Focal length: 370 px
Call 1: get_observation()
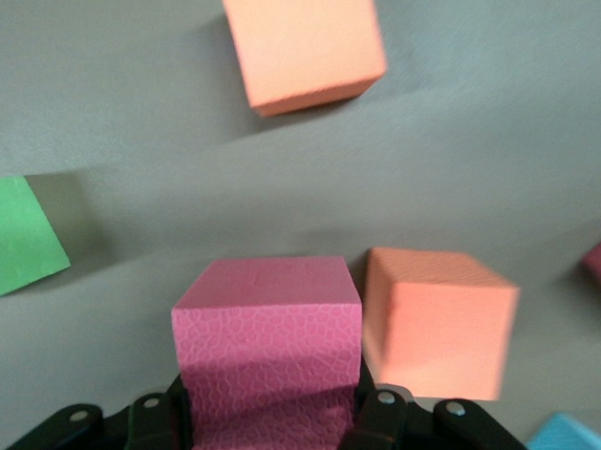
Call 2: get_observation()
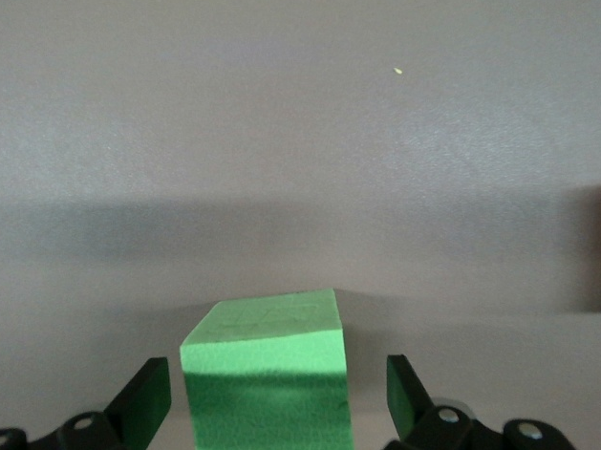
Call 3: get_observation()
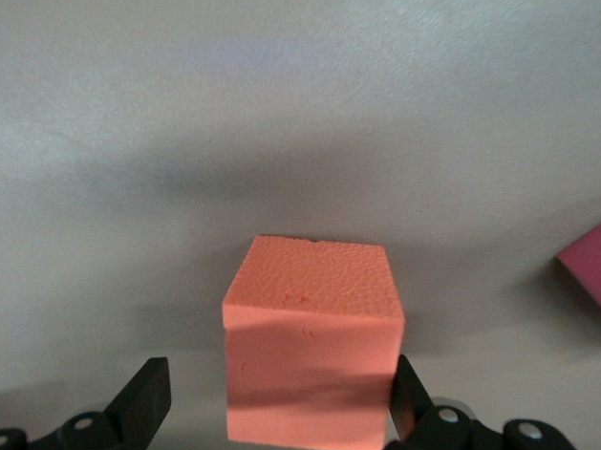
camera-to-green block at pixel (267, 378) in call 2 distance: 0.128 metres.
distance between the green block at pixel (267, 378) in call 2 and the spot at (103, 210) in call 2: 0.125 metres.
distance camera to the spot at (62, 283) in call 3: 0.191 metres.
